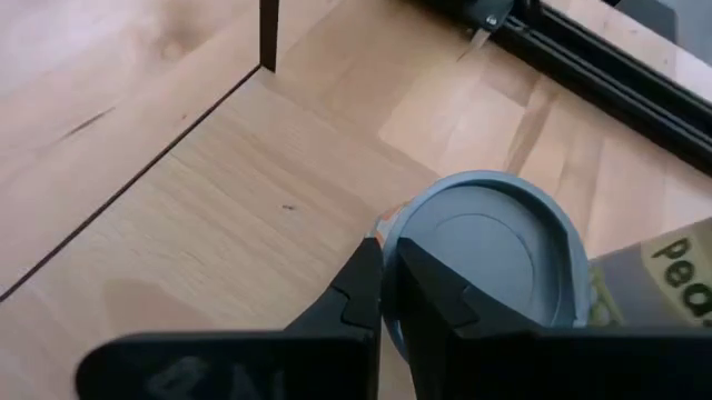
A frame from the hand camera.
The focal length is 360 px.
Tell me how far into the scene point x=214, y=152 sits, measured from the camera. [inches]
around 6.9 in

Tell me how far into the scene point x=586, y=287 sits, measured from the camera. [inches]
around 4.1 in

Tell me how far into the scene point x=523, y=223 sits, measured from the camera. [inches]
around 4.5 in

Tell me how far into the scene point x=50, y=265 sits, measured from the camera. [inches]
around 5.4 in

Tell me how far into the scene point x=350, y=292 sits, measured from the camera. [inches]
around 2.8 in

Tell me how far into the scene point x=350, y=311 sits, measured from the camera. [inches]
around 2.5 in

